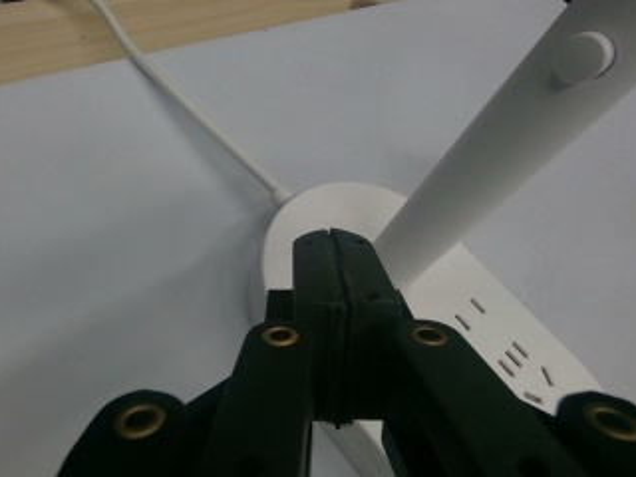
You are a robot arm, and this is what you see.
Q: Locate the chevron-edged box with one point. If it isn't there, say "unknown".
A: unknown
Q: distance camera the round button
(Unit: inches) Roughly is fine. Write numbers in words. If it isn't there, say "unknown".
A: Three inches.
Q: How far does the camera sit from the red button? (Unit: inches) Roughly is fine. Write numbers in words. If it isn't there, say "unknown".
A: unknown
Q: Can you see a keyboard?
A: Nope.
